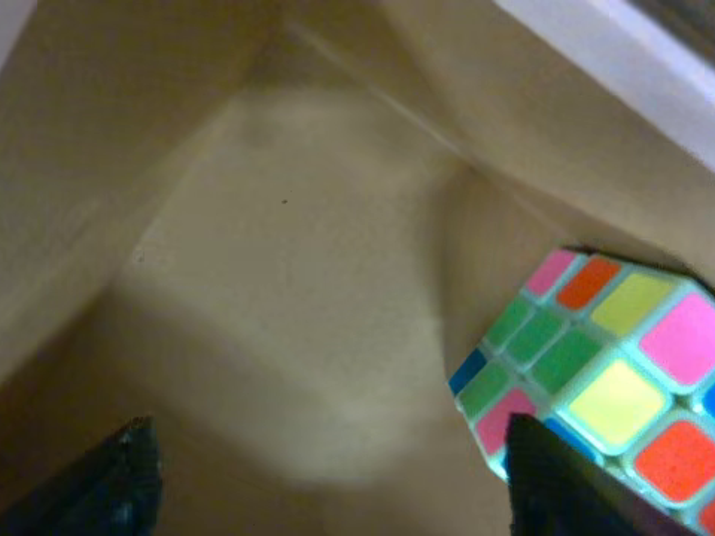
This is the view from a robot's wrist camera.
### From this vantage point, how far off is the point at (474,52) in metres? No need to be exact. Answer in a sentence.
It's roughly 0.08 meters from the lens.

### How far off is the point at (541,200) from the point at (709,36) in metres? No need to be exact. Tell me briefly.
approx 0.07 meters

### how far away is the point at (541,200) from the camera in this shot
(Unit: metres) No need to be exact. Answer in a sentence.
I'd say 0.14 meters.

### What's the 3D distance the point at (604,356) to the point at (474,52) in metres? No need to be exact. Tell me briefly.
Best guess: 0.07 meters.

